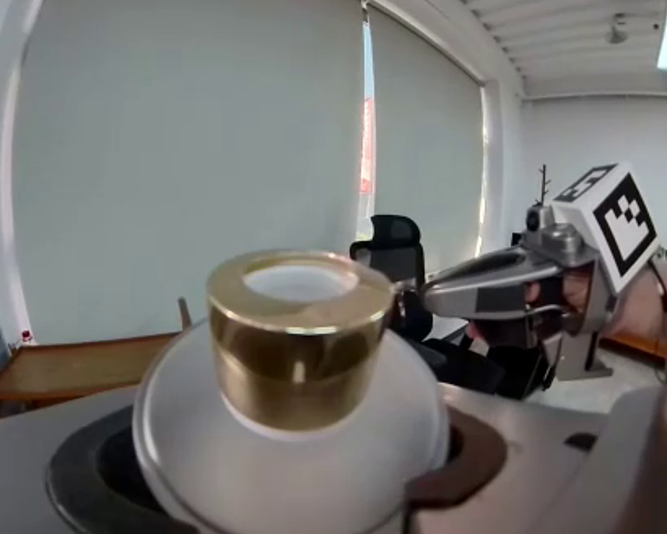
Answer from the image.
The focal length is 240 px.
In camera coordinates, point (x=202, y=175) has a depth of 3.1 ft.
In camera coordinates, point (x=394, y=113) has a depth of 5.1 ft.
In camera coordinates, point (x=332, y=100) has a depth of 4.1 ft.
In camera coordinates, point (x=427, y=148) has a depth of 6.0 ft.
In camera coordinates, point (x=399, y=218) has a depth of 4.6 ft.
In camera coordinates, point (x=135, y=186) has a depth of 2.6 ft.
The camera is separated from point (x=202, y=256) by 3.4 ft.
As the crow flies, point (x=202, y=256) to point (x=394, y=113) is 5.1 ft.
